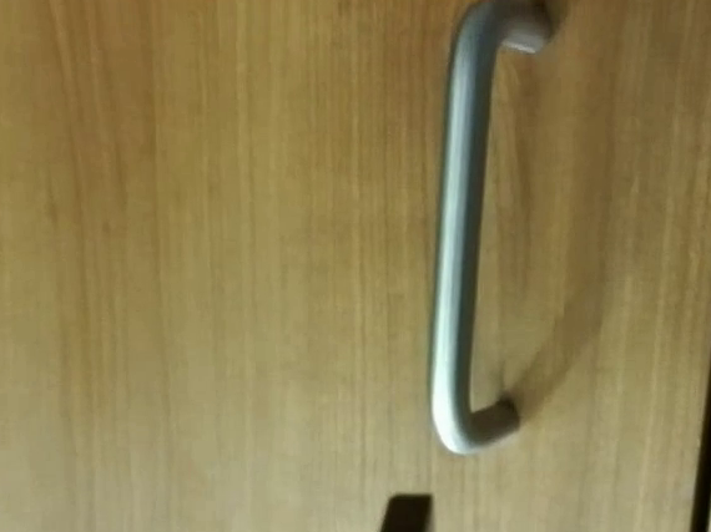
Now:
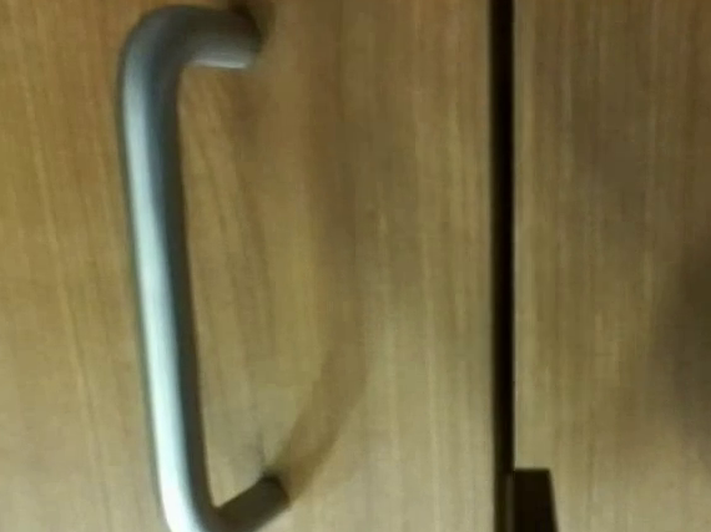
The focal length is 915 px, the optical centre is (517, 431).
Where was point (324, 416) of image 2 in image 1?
[561, 351]
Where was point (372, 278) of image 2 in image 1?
[619, 233]
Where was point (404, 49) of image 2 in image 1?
[674, 40]
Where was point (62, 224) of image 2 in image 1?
[365, 175]
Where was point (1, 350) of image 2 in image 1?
[299, 277]
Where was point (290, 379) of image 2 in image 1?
[535, 316]
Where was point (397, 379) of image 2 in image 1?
[629, 323]
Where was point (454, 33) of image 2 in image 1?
out of view
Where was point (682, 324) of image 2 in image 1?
out of view
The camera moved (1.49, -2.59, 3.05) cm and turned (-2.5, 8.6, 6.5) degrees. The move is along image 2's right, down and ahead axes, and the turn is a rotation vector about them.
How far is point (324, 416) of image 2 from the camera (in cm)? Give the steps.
In image 1: (561, 351)
Lens distortion: small
Corrected for the turn = (561, 351) rotated by (2.5, -8.6, -6.5) degrees = (412, 313)
Parallax in y = 313 − 416 = -103 px
Pixels from centre = 313 − 431 = -118 px
Depth = (focal length × move down − pixels from centre × move ahead) ÷ parallax = (915 × (-2.59) − (-118) × 3.05) ÷ (-103) = (-2369.85 − (-359.9)) ÷ (-103) = -2009.95 ÷ (-103) = 19.5 cm
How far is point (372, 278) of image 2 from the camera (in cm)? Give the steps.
In image 1: (619, 233)
Lens distortion: small
Corrected for the turn = (619, 233) rotated by (2.5, -8.6, -6.5) degrees = (456, 189)
Parallax in y = 189 − 278 = -89 px
Pixels from centre = 189 − 431 = -242 px
Depth = (focal length × move down − pixels from centre × move ahead) ÷ parallax = (915 × (-2.59) − (-242) × 3.05) ÷ (-89) = (-2369.85 − (-738.1)) ÷ (-89) = -1631.75 ÷ (-89) = 18.3 cm
